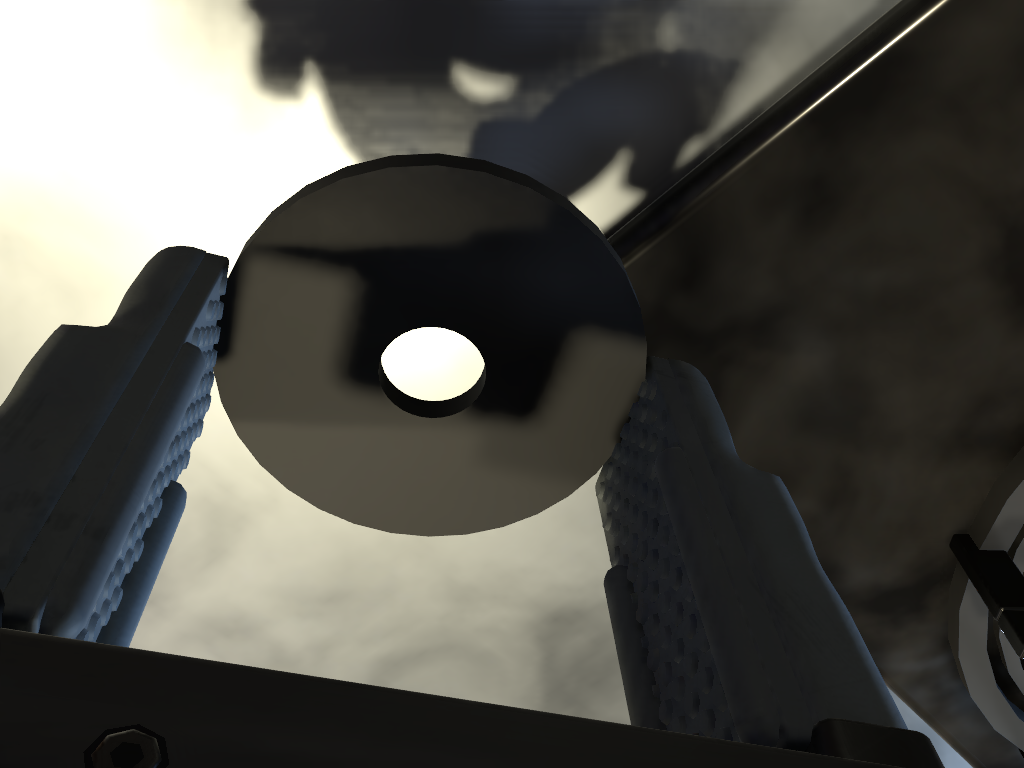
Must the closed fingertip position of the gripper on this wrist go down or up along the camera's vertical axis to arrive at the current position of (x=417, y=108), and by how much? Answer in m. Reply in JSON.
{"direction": "up", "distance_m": 0.058}

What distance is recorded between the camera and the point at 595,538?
0.873 ft

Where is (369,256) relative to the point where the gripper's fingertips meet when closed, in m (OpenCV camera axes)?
(-0.007, -0.018, -0.017)

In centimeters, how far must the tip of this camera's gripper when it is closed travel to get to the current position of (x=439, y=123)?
7.3

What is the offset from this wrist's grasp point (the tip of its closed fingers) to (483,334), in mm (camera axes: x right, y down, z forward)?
(10, -7, -9)

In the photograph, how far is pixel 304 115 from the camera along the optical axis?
198 millimetres

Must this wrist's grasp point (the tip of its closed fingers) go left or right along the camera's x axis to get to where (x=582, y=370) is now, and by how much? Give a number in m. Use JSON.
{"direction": "right", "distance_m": 0.025}

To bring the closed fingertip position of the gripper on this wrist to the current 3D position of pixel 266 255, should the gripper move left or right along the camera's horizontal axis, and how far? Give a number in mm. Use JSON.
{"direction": "left", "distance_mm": 22}

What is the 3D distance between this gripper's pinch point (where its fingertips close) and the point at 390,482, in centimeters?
1.9

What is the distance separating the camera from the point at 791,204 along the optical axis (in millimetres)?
200

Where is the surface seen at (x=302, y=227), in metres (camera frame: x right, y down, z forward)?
(-0.030, -0.022, 0.133)

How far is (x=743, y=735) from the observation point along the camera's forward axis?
0.297 feet

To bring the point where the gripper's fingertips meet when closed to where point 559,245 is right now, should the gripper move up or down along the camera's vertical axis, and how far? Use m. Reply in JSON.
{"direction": "up", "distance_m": 0.020}

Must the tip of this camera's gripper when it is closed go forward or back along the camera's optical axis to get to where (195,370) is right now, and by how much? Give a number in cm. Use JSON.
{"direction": "back", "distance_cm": 3.9}

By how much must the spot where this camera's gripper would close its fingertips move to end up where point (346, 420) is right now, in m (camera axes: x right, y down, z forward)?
(-0.013, 0.006, -0.002)

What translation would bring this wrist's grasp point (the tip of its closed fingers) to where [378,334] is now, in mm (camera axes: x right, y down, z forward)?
(-7, -7, -10)

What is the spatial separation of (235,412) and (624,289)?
6.5cm

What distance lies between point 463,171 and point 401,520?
64 mm

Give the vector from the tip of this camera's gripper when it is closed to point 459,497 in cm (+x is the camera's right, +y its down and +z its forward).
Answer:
(0.5, 2.0, 0.8)

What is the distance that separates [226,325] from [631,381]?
0.06 m
